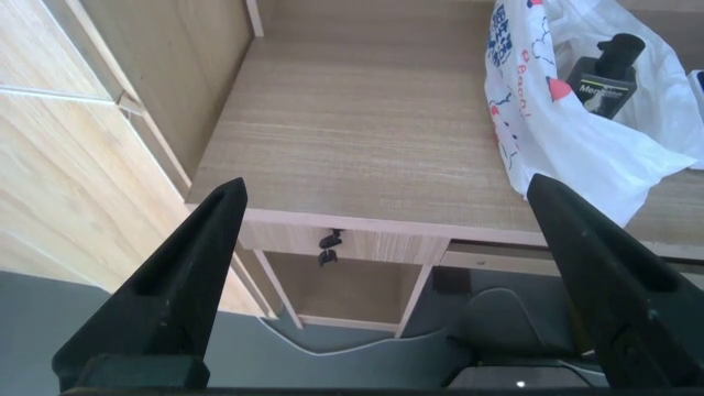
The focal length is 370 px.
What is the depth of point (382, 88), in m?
0.52
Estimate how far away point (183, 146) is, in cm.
45.1
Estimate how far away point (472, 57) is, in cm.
55.7
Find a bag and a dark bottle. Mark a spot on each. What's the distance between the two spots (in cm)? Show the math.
Bag: pixel (590, 150), depth ≈ 33.1 cm
Dark bottle: pixel (602, 77), depth ≈ 38.6 cm
Difference in the image plane ≈ 10.0 cm
Depth difference = 38.6 − 33.1 = 5.5 cm
Distance = √(difference in the image plane² + depth difference²) = √(10.0² + 5.5²) = 11.4 cm
